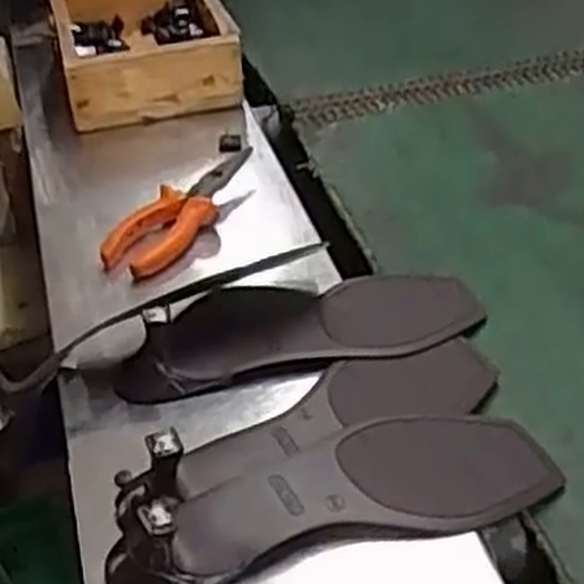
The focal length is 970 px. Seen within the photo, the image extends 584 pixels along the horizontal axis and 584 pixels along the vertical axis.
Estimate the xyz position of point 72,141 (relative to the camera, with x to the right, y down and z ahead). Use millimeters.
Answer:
(-197, -135, 870)

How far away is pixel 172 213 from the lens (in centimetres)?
71.7

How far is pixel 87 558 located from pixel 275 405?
5.49 inches

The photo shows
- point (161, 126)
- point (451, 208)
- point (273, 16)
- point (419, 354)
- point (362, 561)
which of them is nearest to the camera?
point (362, 561)

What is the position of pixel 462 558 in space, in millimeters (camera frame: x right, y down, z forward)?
(85, 133, 480)

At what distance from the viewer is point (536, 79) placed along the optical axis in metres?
0.92

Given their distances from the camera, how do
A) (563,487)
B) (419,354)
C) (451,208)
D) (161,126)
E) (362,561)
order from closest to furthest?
(362,561), (563,487), (419,354), (451,208), (161,126)

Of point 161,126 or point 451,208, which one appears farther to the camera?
point 161,126

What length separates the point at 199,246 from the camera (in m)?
0.70

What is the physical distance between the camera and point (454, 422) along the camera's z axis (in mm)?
552

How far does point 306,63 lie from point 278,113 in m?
0.55

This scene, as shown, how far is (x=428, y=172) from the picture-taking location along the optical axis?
804mm

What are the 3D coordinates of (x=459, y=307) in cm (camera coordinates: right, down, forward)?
(11.0, 1.1, 64.3)

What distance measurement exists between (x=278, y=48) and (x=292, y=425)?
0.96 m

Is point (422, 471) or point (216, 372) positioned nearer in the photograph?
point (422, 471)

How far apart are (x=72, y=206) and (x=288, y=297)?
0.30m

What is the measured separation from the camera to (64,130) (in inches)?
34.24

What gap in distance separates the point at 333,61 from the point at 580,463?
1014 mm

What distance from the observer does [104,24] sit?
0.97 m

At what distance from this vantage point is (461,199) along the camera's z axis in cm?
76.7

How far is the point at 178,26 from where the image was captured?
98.2 centimetres

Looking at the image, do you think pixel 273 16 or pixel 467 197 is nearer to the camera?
pixel 467 197

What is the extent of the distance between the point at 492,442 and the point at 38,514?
417 millimetres
